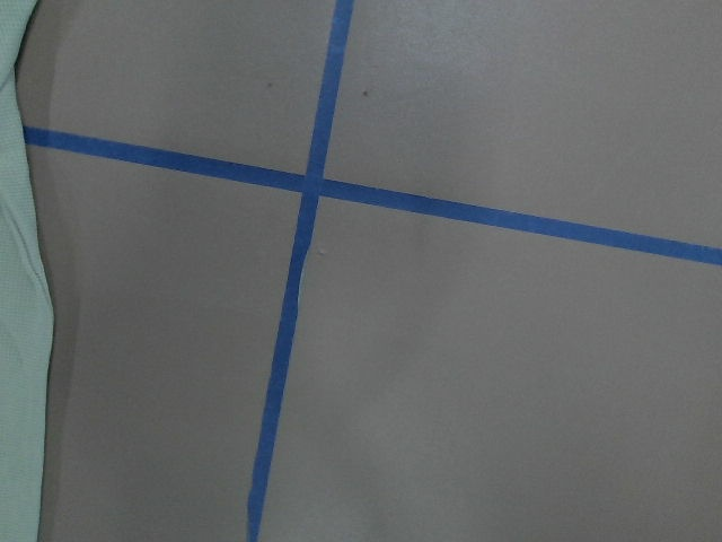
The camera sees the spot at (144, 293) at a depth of 30.0 centimetres.
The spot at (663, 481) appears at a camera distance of 32.7 centimetres.
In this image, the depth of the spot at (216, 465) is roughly 30.9 centimetres.
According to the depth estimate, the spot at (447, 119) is 30.5 centimetres from the camera.
